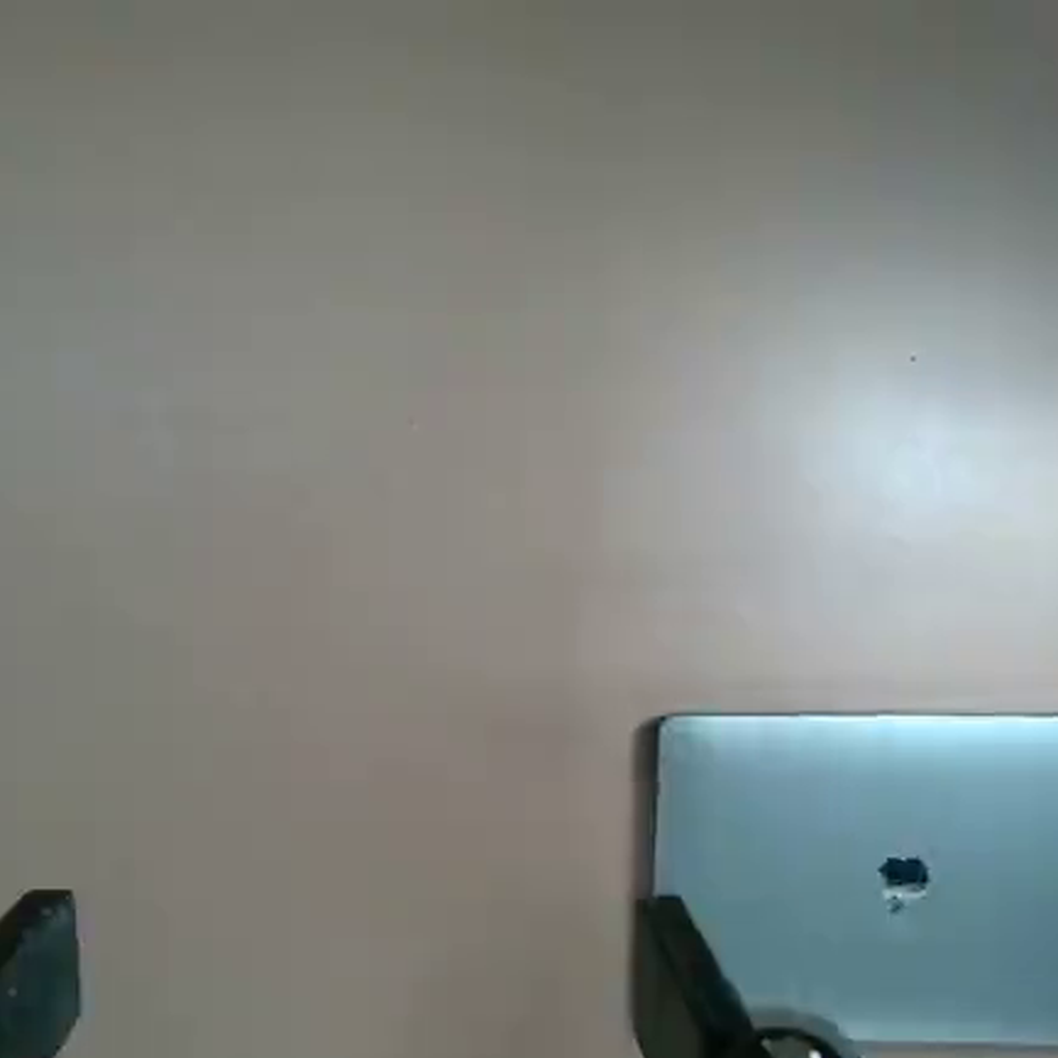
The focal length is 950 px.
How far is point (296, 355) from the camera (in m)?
0.548
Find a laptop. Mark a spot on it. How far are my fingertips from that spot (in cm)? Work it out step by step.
Where the fingertips would meet: at (362, 907), depth ~ 15.6 cm
Laptop: at (915, 878), depth ~ 56.7 cm
Forward = object depth - fingertip depth = 56.7 - 15.6 = 41.1 cm
Right of the fingertips ~ 31.1 cm
Down from the fingertips ~ 11.8 cm
Straight-line distance = sqrt(forward**2 + right**2 + down**2) = sqrt(41.1**2 + 31.1**2 + 11.8**2) = 52.9 cm
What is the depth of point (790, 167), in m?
0.526
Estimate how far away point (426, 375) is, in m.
0.547
